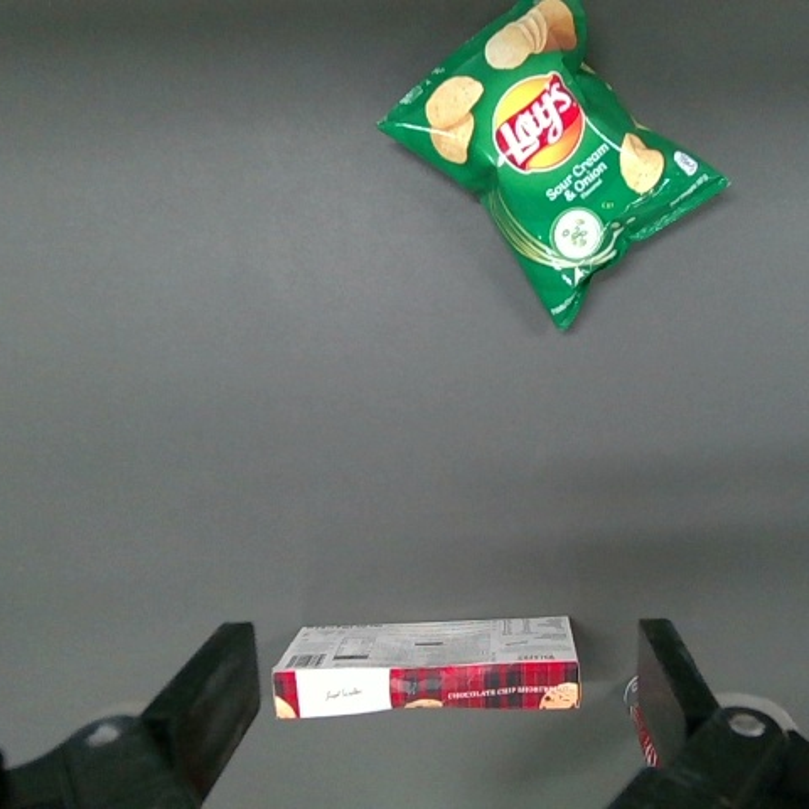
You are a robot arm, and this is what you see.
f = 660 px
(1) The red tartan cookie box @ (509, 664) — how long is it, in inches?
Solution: 9.2 inches
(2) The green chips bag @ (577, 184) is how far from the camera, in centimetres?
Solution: 45.7 centimetres
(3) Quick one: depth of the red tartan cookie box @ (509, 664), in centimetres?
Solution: 49.6 centimetres
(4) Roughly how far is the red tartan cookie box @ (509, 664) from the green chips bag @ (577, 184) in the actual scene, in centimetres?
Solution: 35.7 centimetres
